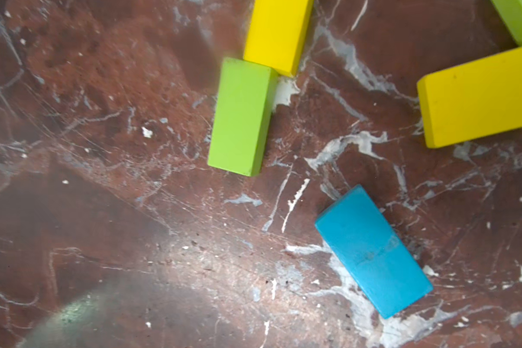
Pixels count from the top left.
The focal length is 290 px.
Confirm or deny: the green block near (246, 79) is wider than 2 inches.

No.

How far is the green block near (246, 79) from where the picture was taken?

14.2 centimeters.

